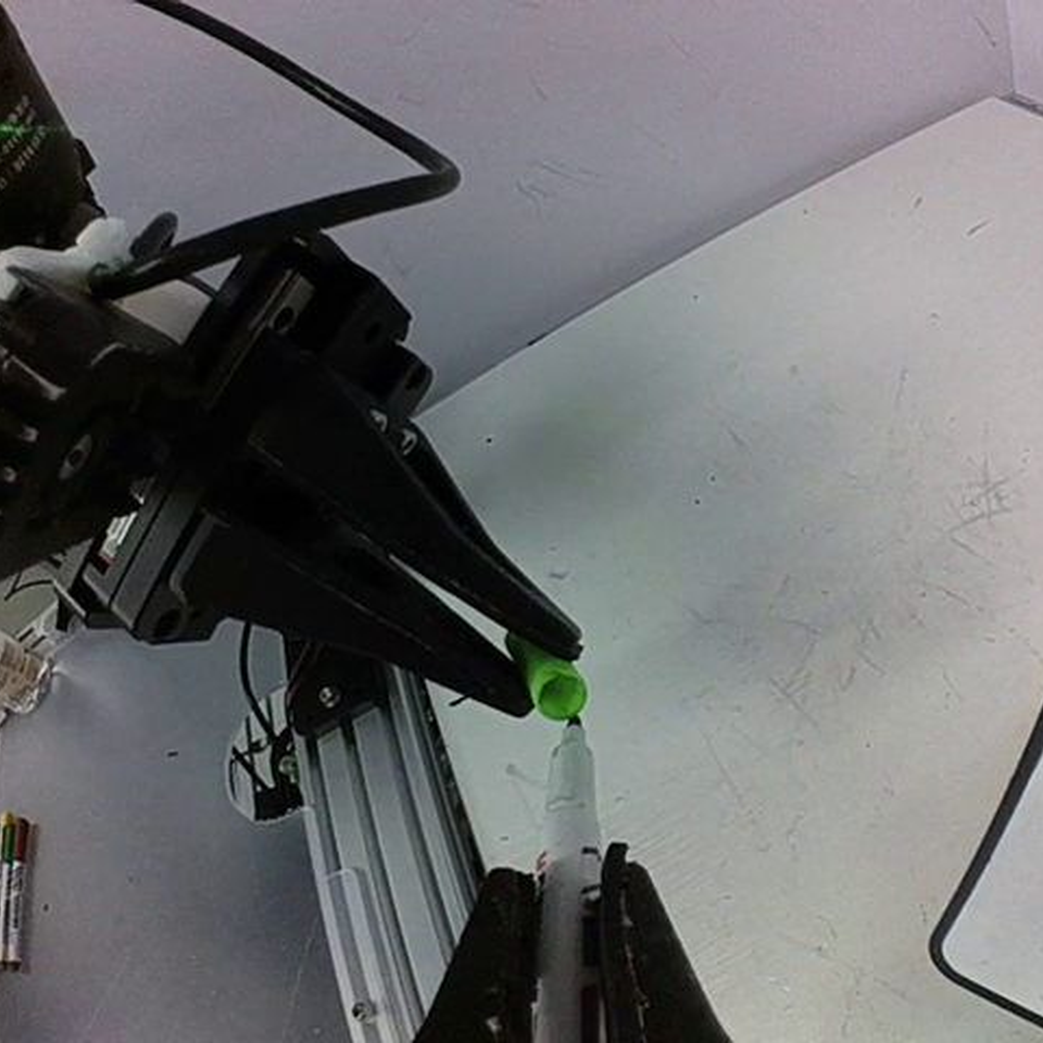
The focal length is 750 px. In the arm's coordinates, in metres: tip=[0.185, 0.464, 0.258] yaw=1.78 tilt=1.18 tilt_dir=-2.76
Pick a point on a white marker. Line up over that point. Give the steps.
White marker: pixel (570, 863)
Where the gripper would land: (791, 984)
Error right in the image ≈ 0.001 m
Error up in the image ≈ 0.004 m
Image right, in the arm's axes = (cos(yaw), sin(yaw)) = (cos(1.78), sin(1.78)) = (-0.208, 0.978)
Image up, in the arm's axes = (-sin(yaw), cos(yaw)) = (-0.978, -0.208)
Move = error right · image right + error up · image up = 0.001 · (-0.208, 0.978) + 0.004 · (-0.978, -0.208) = (-0.004, 0.000) m
Target = tip + move = (0.185, 0.464) + (-0.004, 0.000) = (0.181, 0.464) m
Length of the move = √((-0.004)² + 0.000²) = 0.004 m
Lined up before moving (within 0.02 m)? 0.004 < 0.02, so yes
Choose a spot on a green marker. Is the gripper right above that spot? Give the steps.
Green marker: pixel (557, 683)
Where the gripper would land: (791, 984)
Error right in the image ≈ -0.014 m
Error up in the image ≈ 0.050 m
Image right, in the arm's axes = (cos(yaw), sin(yaw)) = (cos(1.78), sin(1.78)) = (-0.208, 0.978)
Image up, in the arm's axes = (-sin(yaw), cos(yaw)) = (-0.978, -0.208)
Move = error right · image right + error up · image up = -0.014 · (-0.208, 0.978) + 0.050 · (-0.978, -0.208) = (-0.046, -0.024) m
Target = tip + move = (0.185, 0.464) + (-0.046, -0.024) = (0.139, 0.440) m
Length of the move = √((-0.046)² + (-0.024)²) = 0.052 m
Lined up (within 0.02 m)? 0.052 ≥ 0.02, so no
